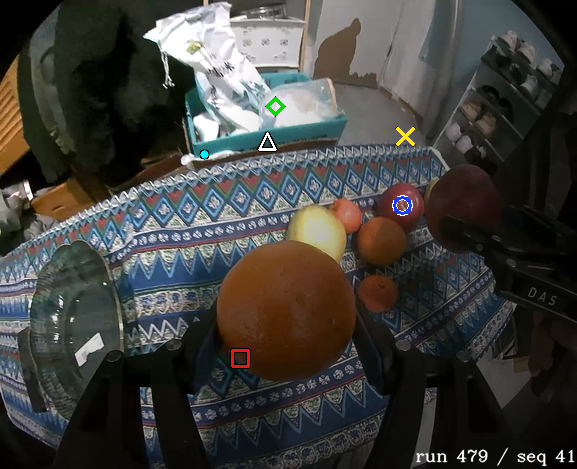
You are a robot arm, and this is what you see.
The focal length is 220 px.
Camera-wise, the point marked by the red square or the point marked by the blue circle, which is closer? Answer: The point marked by the red square.
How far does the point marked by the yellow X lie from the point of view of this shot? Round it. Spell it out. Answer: Forty-three inches.
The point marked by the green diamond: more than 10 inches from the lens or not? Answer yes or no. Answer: Yes.
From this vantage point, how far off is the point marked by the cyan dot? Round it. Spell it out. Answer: Fifteen inches.
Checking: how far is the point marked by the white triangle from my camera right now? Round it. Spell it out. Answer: Sixteen inches.
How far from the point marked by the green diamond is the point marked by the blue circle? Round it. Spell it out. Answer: Fourteen inches.
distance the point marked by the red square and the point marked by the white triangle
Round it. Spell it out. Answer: Seventeen inches.
